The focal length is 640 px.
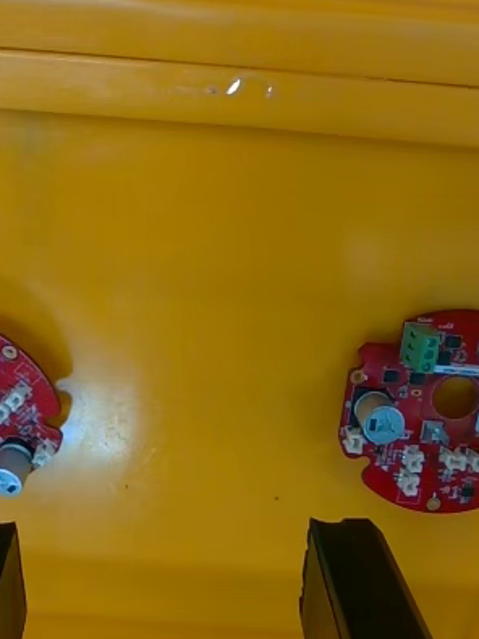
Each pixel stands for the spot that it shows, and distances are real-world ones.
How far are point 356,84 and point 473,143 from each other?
36mm

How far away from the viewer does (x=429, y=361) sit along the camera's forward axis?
26.1 cm

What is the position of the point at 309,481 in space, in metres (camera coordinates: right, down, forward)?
(0.031, 0.072, 0.304)

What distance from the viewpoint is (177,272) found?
25.0 cm

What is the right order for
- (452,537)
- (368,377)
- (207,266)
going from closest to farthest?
1. (207,266)
2. (368,377)
3. (452,537)

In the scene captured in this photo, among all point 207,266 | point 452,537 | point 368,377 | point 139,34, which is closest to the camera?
point 139,34

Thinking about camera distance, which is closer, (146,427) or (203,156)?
(203,156)

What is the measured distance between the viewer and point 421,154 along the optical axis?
23.6cm

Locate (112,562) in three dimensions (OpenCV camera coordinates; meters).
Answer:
(-0.063, 0.118, 0.322)

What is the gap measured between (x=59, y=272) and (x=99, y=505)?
120mm

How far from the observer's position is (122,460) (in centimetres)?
29.2

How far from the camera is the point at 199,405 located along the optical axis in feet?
0.921

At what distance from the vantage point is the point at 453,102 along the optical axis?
0.536 feet

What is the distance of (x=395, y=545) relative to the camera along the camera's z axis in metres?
0.327

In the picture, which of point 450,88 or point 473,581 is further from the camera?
point 473,581

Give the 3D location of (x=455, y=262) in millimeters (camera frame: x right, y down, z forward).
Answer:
(84, -23, 258)

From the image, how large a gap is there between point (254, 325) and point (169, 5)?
14.2 centimetres

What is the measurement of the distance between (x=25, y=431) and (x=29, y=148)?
0.392 feet

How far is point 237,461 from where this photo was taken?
29.6cm

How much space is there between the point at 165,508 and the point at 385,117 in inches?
8.39

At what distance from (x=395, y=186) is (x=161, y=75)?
0.117m

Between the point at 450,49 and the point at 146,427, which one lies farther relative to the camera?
the point at 146,427

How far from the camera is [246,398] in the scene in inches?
11.04
